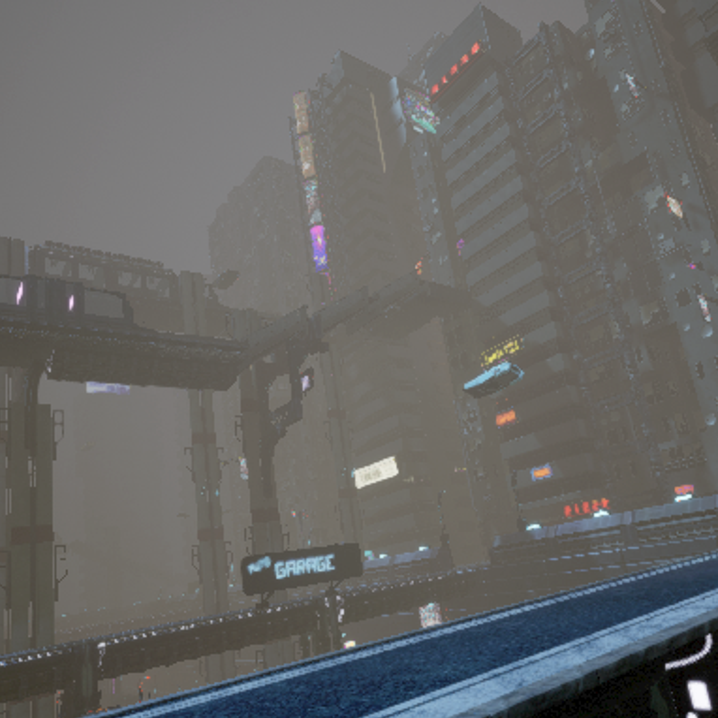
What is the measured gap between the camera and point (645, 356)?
1878 inches

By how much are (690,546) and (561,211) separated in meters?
35.1

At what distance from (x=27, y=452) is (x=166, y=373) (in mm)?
9720

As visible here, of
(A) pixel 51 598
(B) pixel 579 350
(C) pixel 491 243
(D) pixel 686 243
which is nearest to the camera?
(A) pixel 51 598

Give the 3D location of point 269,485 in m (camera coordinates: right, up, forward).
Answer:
(-6.80, -10.16, 47.79)

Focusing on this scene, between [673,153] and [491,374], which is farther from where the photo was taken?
[673,153]

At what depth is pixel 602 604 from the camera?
28.2 ft

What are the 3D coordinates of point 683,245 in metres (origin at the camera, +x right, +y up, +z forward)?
(25.90, 8.97, 46.18)

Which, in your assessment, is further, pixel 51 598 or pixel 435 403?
pixel 435 403

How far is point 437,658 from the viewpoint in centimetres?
645

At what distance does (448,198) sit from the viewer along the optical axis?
69.8 metres

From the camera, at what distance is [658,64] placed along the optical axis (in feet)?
163

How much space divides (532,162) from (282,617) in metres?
45.7

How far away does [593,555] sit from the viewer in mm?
36140

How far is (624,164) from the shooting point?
5144cm

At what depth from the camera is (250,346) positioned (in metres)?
46.2

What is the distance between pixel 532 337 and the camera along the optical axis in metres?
53.9

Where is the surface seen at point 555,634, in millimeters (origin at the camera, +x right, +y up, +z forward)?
(2322, -3242, 6623)

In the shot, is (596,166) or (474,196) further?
(474,196)

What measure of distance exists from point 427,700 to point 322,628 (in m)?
35.0

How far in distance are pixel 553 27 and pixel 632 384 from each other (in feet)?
119

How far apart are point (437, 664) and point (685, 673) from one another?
14.0 ft

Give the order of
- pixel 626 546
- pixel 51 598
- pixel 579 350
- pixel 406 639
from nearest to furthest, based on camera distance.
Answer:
pixel 406 639 < pixel 626 546 < pixel 51 598 < pixel 579 350
